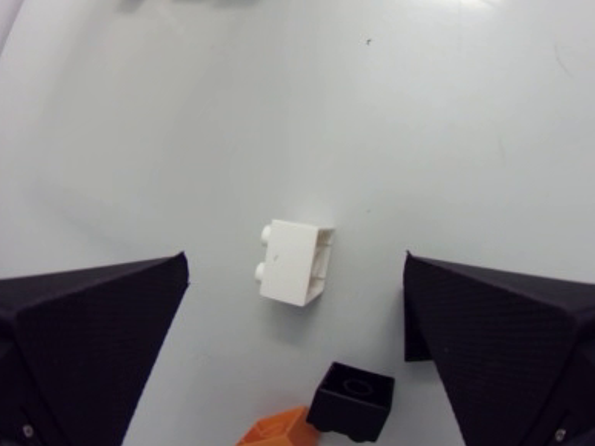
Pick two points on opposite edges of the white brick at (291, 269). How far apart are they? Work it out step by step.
Physical size ≈ 3.2 cm
Endpoints: (286, 303), (299, 224)
Apparent size = √((299 - 286)² + (303 - 224)²) = 80 px
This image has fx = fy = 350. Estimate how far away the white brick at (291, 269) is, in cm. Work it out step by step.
Distance = focal length × physical size / apparent size = 350 × 3.2 / 80 = 14.0 cm
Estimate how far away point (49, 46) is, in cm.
26.6
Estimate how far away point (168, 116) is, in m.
0.199
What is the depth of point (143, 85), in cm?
21.0
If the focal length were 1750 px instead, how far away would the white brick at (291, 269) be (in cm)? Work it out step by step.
Distance = focal length × physical size / apparent size = 1750 × 3.2 / 80 = 70.0 cm
